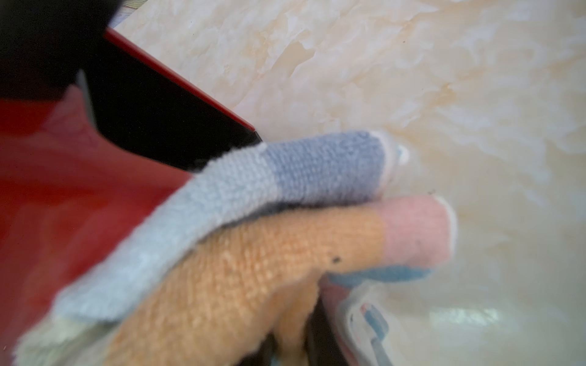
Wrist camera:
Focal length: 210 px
Say whether the spot at (460,162) is located less than 21 cm from the camera that shot this.
Yes
Find the distance between the spot at (404,133) and the camera. Measure in centimeters.
About 13.9 cm
What's the camera depth reading for the spot at (522,285)? Measure in centimeters.
About 10.5 cm
What's the camera depth reading for the spot at (392,97)? Measure in centimeters.
About 14.7 cm
Need to know the nearer one: the spot at (446,94) or the spot at (270,333).
The spot at (270,333)
From the camera, how far is the spot at (240,52)? Measure in centimeters.
About 21.8 cm
